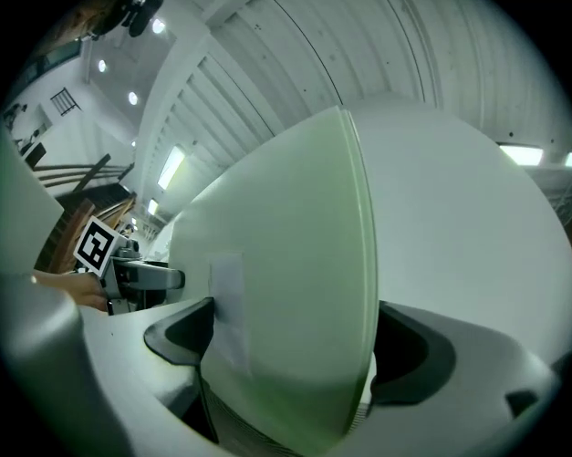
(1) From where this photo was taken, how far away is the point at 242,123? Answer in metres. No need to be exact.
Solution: 1.4 m from the camera.
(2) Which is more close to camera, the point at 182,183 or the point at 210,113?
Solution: It looks like the point at 210,113 is nearer.
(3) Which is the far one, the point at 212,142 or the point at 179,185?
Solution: It would be the point at 179,185.
